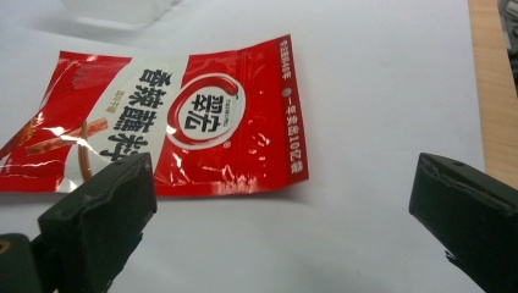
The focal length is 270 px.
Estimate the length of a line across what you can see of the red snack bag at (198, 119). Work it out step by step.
True span: about 19.8 cm
Edge pixels: (18, 132), (301, 112)
Span in the image = sqrt((301 - 18)^2 + (132 - 112)^2) = 284 px
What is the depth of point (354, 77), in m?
0.231
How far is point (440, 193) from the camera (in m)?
0.075
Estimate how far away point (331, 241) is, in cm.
14.8
